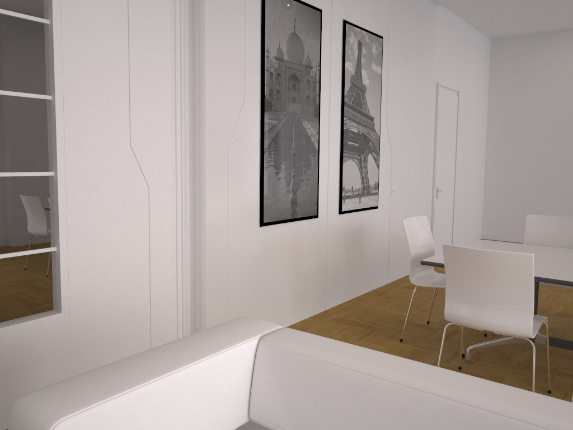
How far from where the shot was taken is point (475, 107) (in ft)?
27.0

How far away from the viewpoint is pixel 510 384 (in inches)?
123

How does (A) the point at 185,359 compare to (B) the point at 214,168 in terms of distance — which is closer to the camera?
(A) the point at 185,359

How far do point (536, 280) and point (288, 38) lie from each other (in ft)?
8.06

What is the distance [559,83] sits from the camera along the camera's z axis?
317 inches

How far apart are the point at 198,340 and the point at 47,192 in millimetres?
1648

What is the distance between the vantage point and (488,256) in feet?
8.66

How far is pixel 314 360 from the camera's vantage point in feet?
4.54

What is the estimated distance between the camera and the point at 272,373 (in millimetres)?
1457

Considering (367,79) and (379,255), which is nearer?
(367,79)

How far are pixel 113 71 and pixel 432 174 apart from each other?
5055mm

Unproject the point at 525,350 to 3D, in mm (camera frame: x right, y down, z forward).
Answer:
(1768, 1082, 3675)

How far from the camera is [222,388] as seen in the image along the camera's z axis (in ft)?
4.62

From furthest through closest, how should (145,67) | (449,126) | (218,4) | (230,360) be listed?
(449,126) → (218,4) → (145,67) → (230,360)

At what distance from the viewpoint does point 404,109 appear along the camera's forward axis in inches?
223

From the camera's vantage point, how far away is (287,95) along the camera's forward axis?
391 centimetres

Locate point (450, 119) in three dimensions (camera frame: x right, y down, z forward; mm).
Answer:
(2388, -1240, 7239)

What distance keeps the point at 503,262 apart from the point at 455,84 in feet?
17.6

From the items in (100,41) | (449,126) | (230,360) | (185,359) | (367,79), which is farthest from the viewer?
(449,126)

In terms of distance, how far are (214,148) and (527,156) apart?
269 inches

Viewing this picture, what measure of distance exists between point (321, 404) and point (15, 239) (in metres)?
1.95

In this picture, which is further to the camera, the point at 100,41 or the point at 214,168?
the point at 214,168

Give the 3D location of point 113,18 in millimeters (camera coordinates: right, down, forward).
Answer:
(-999, -1075, 2863)
